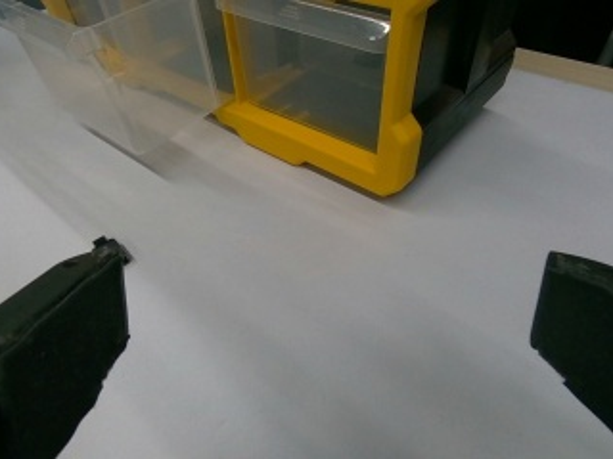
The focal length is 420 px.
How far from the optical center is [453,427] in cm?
16.6

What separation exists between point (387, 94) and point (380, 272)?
0.09m

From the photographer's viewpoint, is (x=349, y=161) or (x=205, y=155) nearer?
(x=349, y=161)

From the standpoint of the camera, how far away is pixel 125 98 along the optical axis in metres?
0.23

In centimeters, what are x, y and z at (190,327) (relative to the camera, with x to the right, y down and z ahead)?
(-5.7, 4.8, 20.1)

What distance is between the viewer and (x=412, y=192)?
261mm

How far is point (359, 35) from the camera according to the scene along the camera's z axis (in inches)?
7.68

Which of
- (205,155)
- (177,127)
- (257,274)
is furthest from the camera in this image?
(205,155)

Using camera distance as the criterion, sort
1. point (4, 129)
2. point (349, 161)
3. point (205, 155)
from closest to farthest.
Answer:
point (349, 161)
point (205, 155)
point (4, 129)

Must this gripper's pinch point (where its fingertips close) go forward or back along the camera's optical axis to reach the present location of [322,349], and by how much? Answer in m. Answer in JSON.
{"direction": "forward", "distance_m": 0.079}

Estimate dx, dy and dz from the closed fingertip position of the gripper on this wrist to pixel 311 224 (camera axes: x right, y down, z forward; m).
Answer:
(-0.001, -0.009, 0.133)

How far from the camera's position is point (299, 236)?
0.24 metres

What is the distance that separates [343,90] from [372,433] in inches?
6.80

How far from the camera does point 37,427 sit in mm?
59

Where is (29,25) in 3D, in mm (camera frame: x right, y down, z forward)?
(-149, -110, 216)

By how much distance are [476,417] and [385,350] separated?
1.70 inches

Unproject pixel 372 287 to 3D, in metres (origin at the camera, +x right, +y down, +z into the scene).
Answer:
(0.033, 0.030, 0.213)

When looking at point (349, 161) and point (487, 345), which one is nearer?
point (487, 345)

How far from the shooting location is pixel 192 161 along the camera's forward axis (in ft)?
0.96

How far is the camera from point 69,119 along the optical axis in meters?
0.34

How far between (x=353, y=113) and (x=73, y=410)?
0.685ft

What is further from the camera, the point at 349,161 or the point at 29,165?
the point at 29,165

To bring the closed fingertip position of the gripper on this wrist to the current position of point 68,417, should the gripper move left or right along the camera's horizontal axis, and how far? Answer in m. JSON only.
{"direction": "left", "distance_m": 0.043}

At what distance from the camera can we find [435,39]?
210 mm

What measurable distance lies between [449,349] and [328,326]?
5.5cm

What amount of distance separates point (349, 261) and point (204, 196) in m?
0.10

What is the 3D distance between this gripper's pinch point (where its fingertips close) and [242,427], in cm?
9.8
